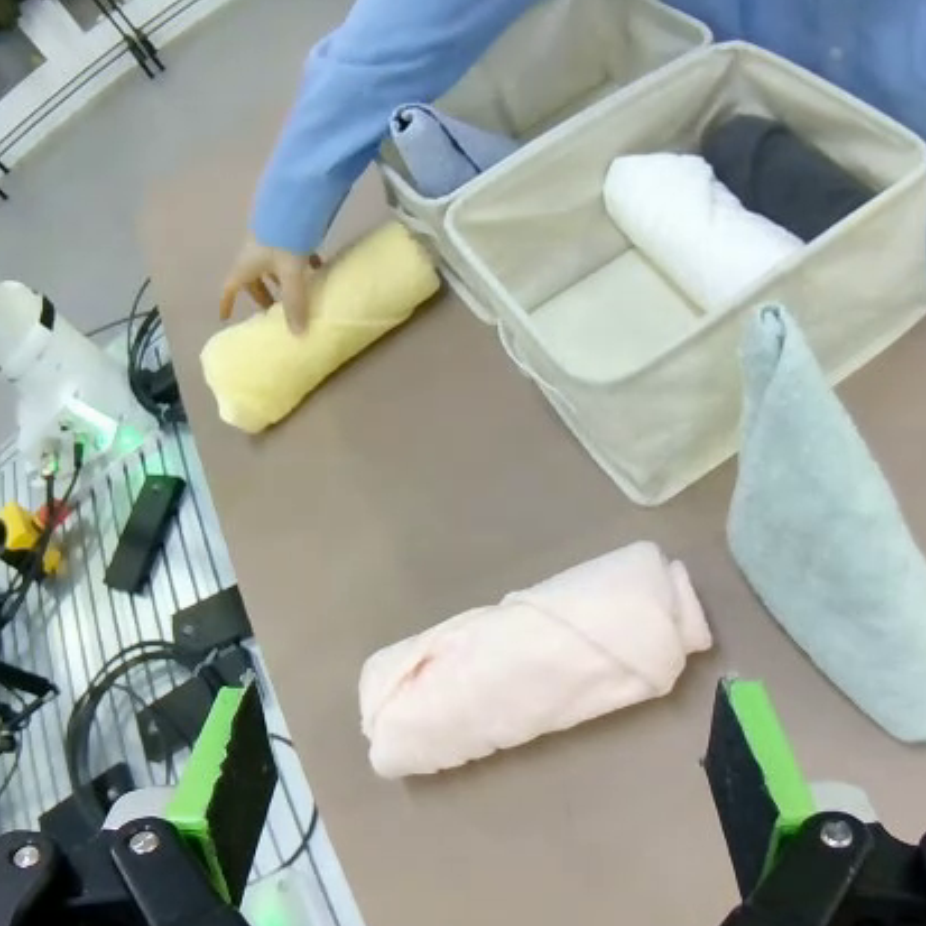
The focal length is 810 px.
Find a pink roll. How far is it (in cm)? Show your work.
Pixel: (593, 642)
Edge pixels: (364, 732), (697, 599)
Size in the image = sqrt((697 - 364)^2 + (732 - 599)^2) = 359 px
True size ≈ 21.3 cm
Distance = focal length * true size / size in the image = 810 * 21.3 / 359 = 48.1 cm
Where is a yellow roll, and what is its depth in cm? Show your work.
Pixel: (258, 366)
Edge pixels: (217, 397), (428, 258)
Size in the image = sqrt((428 - 217)^2 + (397 - 258)^2) = 253 px
True size ≈ 21.7 cm
Distance = focal length * true size / size in the image = 810 * 21.7 / 253 = 69.5 cm
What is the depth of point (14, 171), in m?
3.820
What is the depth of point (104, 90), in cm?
380.0
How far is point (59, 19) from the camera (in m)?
3.354
